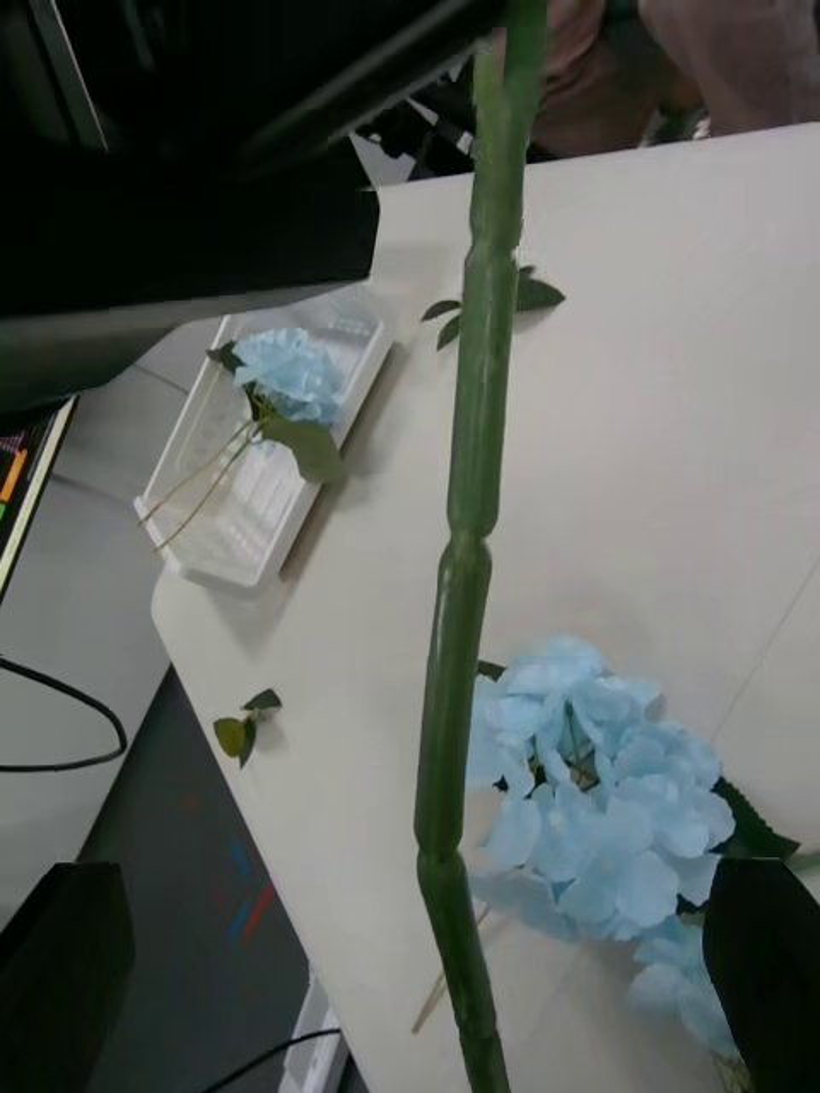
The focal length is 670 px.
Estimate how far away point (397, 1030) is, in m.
0.465
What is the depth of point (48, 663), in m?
2.388
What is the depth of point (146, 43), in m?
0.082
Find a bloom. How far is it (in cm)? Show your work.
Pixel: (291, 373)
Opposite edges: (234, 378), (342, 378)
Apparent size = 342 - 234 = 108 px
Real size: about 11.6 cm
Depth = focal length * real size / apparent size = 670 * 11.6 / 108 = 72.0 cm
